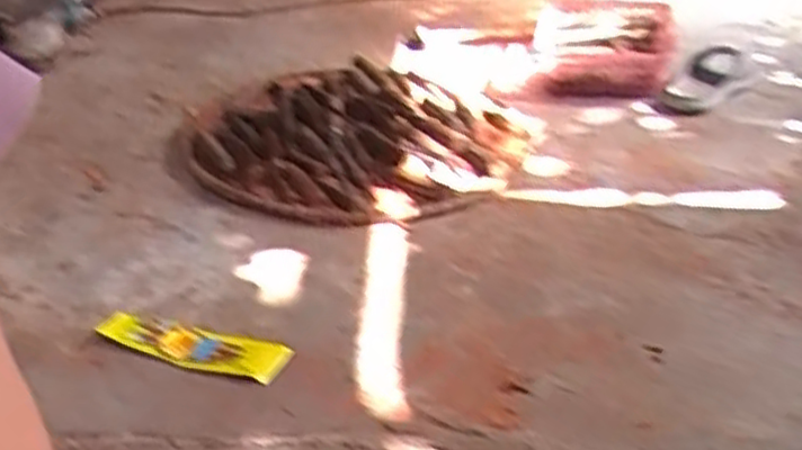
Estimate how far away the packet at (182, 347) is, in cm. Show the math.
Edge pixels: (94, 328), (285, 366)
Actual span ≈ 18.9 cm
Apparent span = √((285 − 94)² + (366 − 328)²) = 195 px
Focal length ≈ 820 px
Distance from the camera = focal length × actual span / apparent span = 820 × 18.9 / 195 = 79.5 cm
